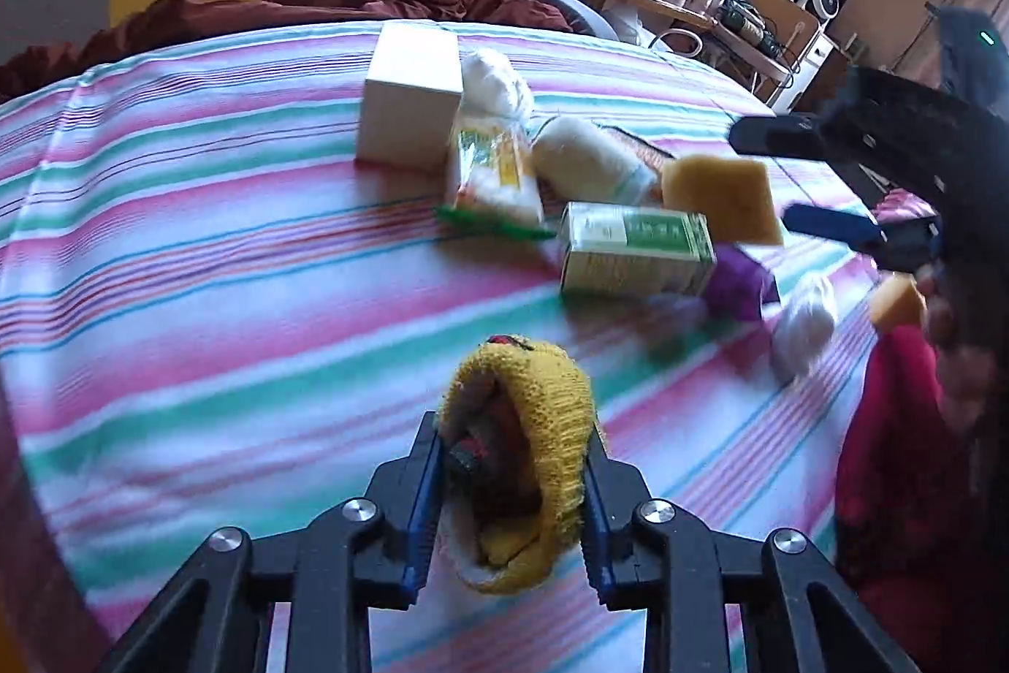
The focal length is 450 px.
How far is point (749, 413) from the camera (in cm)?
20.2
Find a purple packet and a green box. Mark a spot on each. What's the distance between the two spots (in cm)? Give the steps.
Purple packet: pixel (741, 285), depth ≈ 21.4 cm
Green box: pixel (623, 252), depth ≈ 19.1 cm
Difference in the image plane ≈ 7.4 cm
Depth difference = 21.4 − 19.1 = 2.3 cm
Distance = √(difference in the image plane² + depth difference²) = √(7.4² + 2.3²) = 7.7 cm
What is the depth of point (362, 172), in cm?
22.5
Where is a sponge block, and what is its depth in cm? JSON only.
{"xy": [728, 192], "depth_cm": 22.4}
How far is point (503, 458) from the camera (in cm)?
9.4
